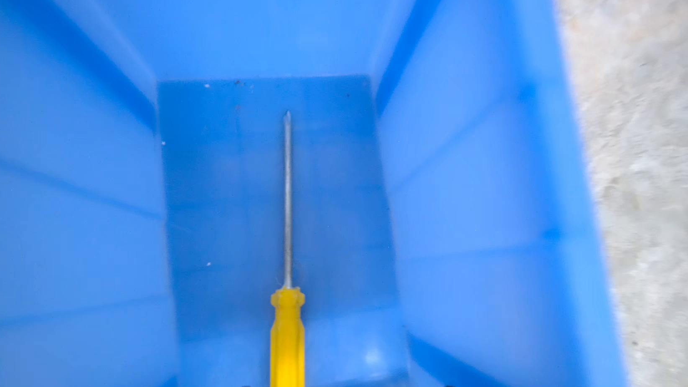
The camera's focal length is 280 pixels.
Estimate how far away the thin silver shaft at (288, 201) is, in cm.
15.3
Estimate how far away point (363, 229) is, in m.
0.17
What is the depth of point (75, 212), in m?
0.10
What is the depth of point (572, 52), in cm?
20.8
